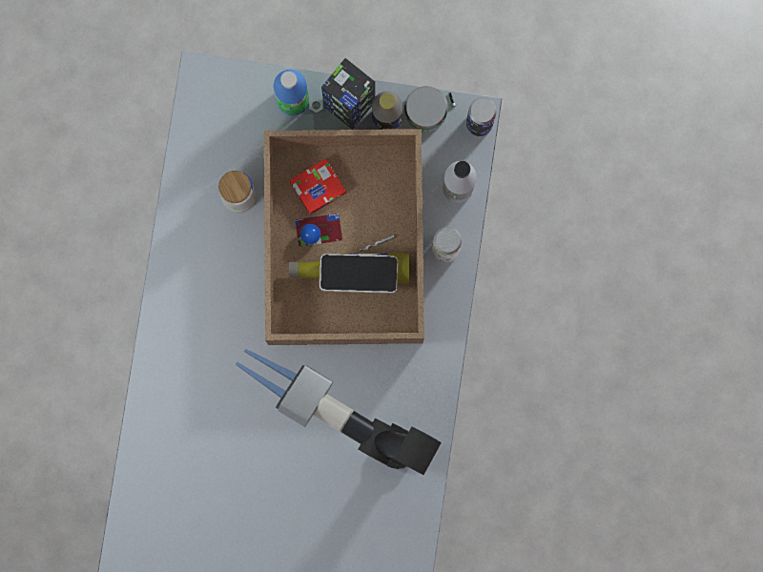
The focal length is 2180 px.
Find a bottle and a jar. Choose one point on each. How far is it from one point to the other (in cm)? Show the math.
Bottle: pixel (386, 111), depth: about 412.2 cm
Jar: pixel (237, 192), depth: about 411.4 cm
Gap in the image plane: about 32.2 cm
Depth gap = 412.2 - 411.4 = 0.8 cm
Distance = sqrt(gap in the image plane^2 + depth gap^2) = sqrt(32.2^2 + 0.8^2) = 32.2 cm
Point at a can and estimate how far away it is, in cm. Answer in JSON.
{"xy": [446, 244], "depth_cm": 410.5}
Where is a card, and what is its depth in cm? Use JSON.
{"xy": [325, 228], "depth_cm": 423.9}
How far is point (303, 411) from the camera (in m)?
3.890
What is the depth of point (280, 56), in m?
5.192
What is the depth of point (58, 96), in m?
5.181
